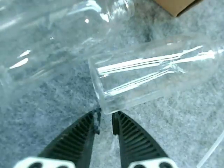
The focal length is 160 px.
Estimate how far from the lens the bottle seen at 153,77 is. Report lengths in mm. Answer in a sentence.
The depth is 137 mm.
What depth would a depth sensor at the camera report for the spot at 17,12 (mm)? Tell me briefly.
Approximately 122 mm.
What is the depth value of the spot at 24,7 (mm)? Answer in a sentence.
Its depth is about 123 mm.
